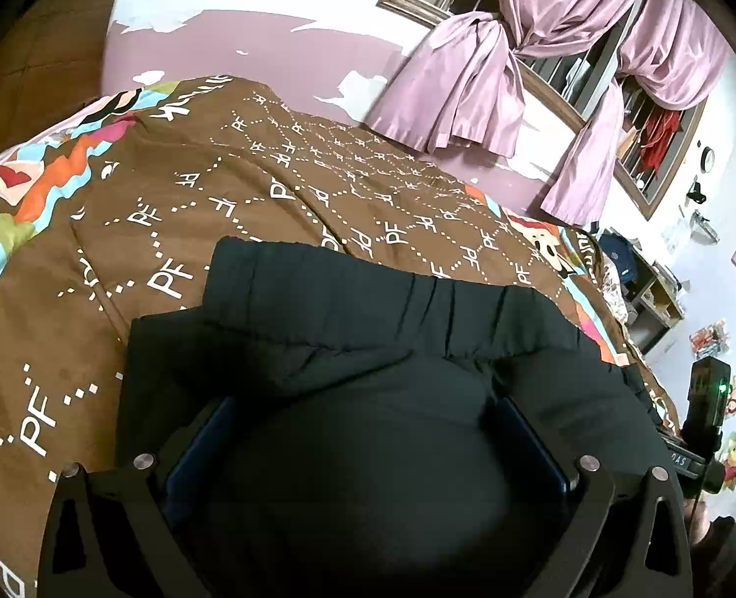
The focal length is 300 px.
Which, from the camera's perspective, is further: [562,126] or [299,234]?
[562,126]

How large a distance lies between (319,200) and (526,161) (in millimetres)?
1029

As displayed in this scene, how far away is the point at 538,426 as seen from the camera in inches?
3.26

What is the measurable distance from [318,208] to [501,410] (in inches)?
9.66

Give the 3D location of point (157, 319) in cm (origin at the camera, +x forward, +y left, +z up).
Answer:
(11.8, 10.0, -0.9)

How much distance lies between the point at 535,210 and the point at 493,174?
0.889ft

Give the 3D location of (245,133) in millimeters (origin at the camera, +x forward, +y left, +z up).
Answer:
(438, 211, 290)

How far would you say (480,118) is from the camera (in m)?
0.77

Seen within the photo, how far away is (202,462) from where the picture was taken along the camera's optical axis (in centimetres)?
7.2

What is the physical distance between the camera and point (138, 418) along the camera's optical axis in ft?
0.30

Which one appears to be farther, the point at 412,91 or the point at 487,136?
the point at 487,136

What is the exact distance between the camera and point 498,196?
106.3 cm

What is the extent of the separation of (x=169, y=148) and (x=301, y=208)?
0.769 ft

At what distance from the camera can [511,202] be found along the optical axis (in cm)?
108.2

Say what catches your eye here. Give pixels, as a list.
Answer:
- band [342, 284]
- large black padded garment [362, 333]

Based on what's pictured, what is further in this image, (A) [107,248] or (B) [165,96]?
(B) [165,96]

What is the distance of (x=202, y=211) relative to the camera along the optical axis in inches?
8.30

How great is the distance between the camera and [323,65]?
69.8cm
